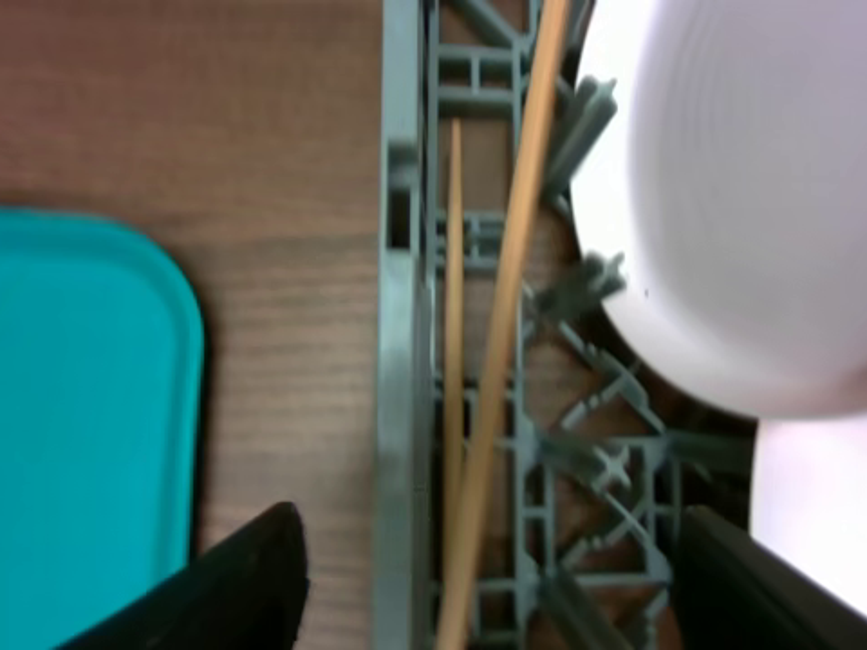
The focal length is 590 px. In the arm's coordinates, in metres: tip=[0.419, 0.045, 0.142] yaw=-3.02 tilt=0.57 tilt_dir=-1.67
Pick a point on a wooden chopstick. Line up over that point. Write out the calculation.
Wooden chopstick: pixel (466, 533)
Where the gripper would land: (442, 459)
Offset right in the image ≈ 0.009 m
Offset up in the image ≈ -0.026 m
Image right, in the arm's axes = (cos(yaw), sin(yaw)) = (cos(-3.02), sin(-3.02)) = (-0.993, -0.121)
Image up, in the arm's axes = (-sin(yaw), cos(yaw)) = (0.121, -0.993)
Move = offset right × image right + offset up × image up = 0.009 × (-0.993, -0.121) + (-0.026) × (0.121, -0.993) = (-0.012, 0.025) m
Target = tip + move = (0.419, 0.045) + (-0.012, 0.025) = (0.407, 0.070) m
Length of the move = √((-0.012)² + 0.025²) = 0.028 m
Already lined up (within 0.02 m)? 0.028 ≥ 0.02, so no
